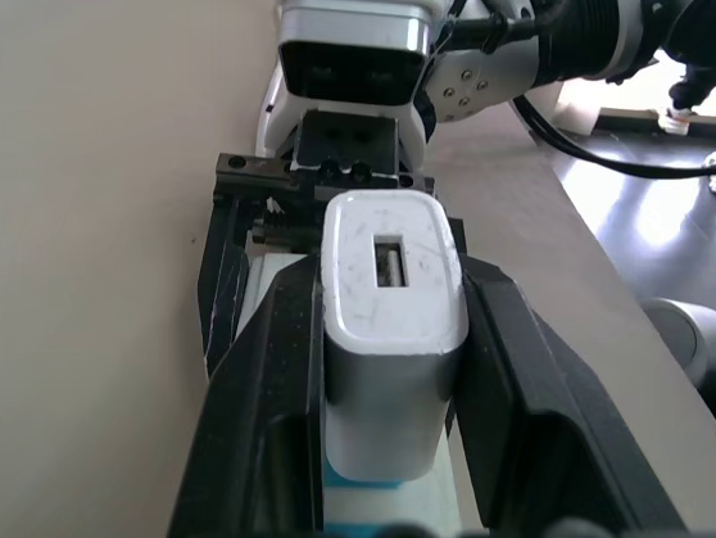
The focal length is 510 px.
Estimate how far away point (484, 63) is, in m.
0.249
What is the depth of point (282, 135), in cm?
20.2
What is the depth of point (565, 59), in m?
0.257
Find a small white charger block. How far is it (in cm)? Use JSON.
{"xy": [388, 346], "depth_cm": 7.3}
